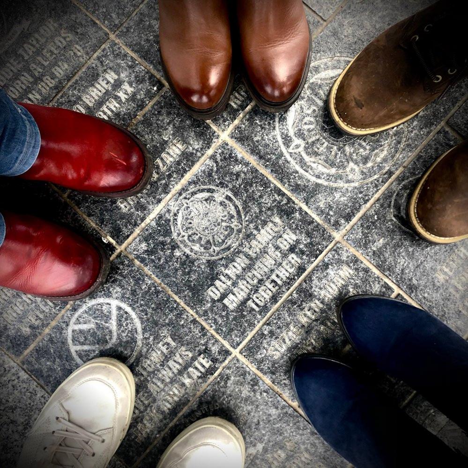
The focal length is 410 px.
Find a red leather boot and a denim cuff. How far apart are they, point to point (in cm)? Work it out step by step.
Red leather boot: at (88, 154), depth ≈ 51.6 cm
Denim cuff: at (29, 144), depth ≈ 47.7 cm
Difference across the image ≈ 5.6 cm
Depth difference = 51.6 - 47.7 = 3.9 cm
Total distance = √(difference across the image² + depth difference²) = √(5.6² + 3.9²) = 6.8 cm
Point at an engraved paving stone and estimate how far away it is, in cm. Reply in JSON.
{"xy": [229, 244], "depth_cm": 57.7}
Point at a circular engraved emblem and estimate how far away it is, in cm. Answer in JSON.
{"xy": [327, 140], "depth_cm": 57.9}
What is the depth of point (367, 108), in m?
0.521
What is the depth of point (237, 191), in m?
0.578
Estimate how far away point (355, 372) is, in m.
0.567
